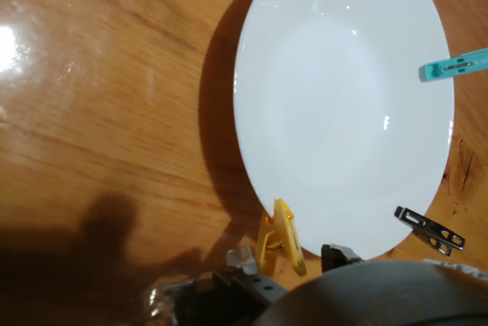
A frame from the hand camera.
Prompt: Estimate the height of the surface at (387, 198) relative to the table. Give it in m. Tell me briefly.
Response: It's 0.020 metres up.

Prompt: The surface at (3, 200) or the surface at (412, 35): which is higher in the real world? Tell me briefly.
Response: It's the surface at (412, 35).

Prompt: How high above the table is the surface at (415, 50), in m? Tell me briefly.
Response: Its height is 0.023 metres.

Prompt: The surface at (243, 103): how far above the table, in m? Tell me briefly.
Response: It's 0.031 metres up.

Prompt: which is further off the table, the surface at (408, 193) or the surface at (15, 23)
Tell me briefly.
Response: It's the surface at (408, 193).

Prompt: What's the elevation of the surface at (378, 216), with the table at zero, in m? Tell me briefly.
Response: It's 0.022 metres up.

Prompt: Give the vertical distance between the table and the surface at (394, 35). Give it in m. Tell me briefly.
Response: Its height is 0.020 metres.

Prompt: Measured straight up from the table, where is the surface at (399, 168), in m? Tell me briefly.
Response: Its height is 0.018 metres.

